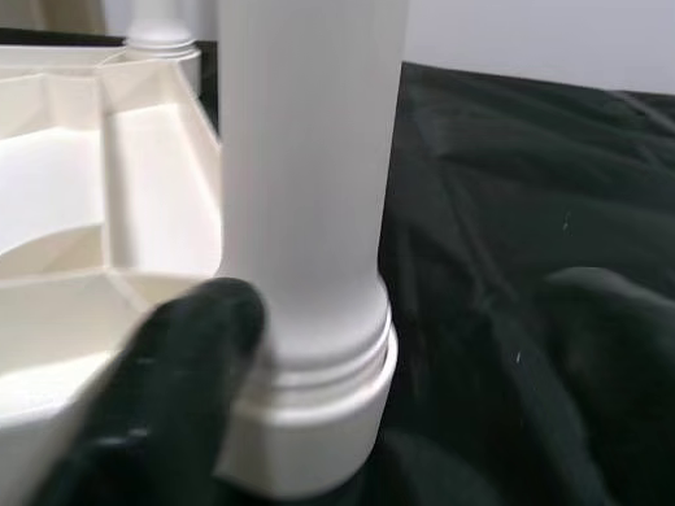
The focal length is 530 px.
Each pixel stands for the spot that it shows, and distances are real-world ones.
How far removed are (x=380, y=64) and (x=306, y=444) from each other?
0.08 meters

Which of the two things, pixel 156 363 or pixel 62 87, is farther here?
pixel 62 87

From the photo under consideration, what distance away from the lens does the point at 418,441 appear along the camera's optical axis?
0.453 feet

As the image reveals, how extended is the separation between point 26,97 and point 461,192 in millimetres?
243

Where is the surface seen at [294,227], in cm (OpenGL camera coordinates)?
(-0.8, 0.5, -9.7)

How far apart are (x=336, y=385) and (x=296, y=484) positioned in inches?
1.02

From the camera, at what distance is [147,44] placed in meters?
0.34

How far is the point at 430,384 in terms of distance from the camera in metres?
0.16

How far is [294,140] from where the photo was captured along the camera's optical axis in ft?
0.29

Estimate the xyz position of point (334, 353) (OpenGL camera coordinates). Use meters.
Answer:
(-0.001, -0.020, -0.107)

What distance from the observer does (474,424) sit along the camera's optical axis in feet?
0.47

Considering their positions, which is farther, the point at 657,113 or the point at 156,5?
the point at 657,113

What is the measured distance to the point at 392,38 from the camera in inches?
3.47

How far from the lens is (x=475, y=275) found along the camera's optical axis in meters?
0.22

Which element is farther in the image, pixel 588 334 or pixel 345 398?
pixel 345 398

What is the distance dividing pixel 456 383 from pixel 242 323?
0.09 metres

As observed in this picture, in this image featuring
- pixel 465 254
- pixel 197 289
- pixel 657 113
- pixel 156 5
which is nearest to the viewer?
pixel 197 289

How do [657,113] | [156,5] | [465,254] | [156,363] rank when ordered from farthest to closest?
1. [657,113]
2. [156,5]
3. [465,254]
4. [156,363]

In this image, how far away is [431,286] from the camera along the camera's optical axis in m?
0.21

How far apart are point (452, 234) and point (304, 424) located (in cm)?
16.1

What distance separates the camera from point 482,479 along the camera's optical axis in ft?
0.42

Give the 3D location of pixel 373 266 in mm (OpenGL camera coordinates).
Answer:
(8, -3, -112)

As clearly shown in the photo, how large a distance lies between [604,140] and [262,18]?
1.315ft
